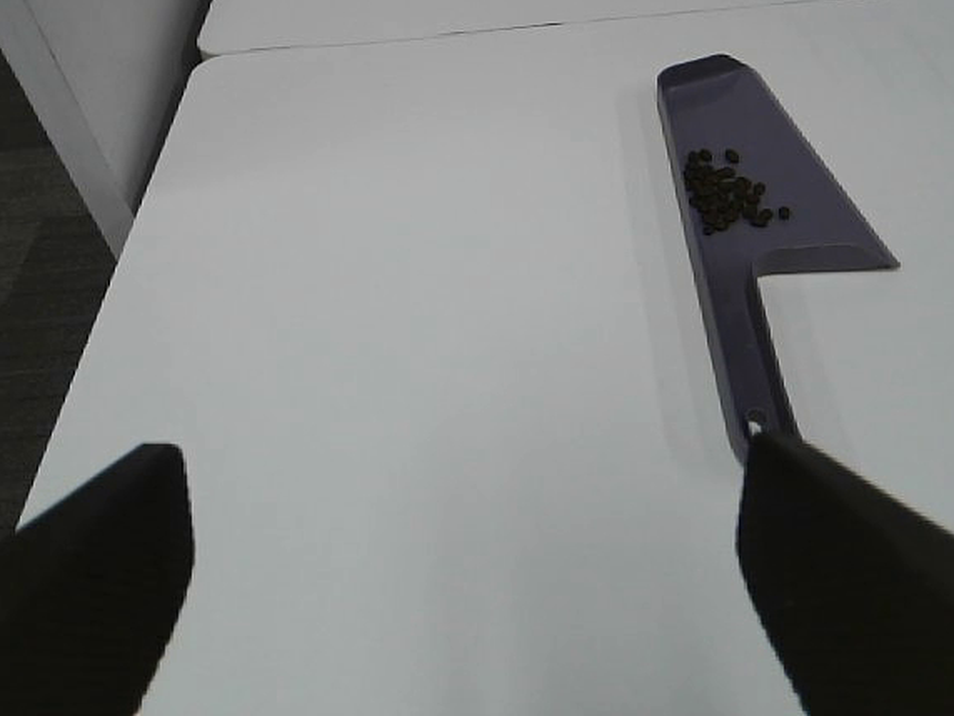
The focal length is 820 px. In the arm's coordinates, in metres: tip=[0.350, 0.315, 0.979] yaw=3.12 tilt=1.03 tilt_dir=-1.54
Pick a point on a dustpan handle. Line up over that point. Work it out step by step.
Dustpan handle: pixel (759, 381)
Going straight down, the gripper lands: below the picture
Error right in the picture: about 0.133 m
Error up in the picture: about 0.168 m
Picture right, in the arm's axes = (cos(yaw), sin(yaw)) = (cos(3.12), sin(3.12)) = (-1.000, 0.022)
Picture up, in the arm's axes = (-sin(yaw), cos(yaw)) = (-0.022, -1.000)
Move = error right * picture right + error up * picture up = 0.133 * (-1.000, 0.022) + 0.168 * (-0.022, -1.000) = (-0.137, -0.165) m
Goal = tip + move = (0.350, 0.315) + (-0.137, -0.165) = (0.213, 0.150) m
Length of the move = sqrt((-0.137)^2 + (-0.165)^2) = 0.214 m
Already lined up (within 0.02 m)? 0.214 >= 0.02, so no
